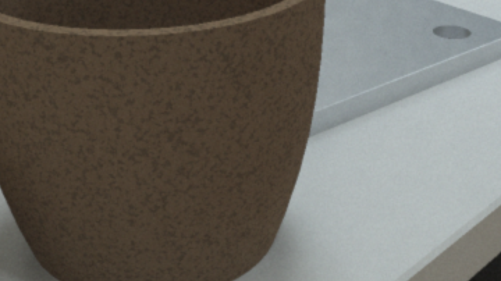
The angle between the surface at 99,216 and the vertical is 11°.
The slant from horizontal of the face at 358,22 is 0°.
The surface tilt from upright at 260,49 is 0°.
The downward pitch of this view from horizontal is 28°.
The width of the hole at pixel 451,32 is 0.020 m.
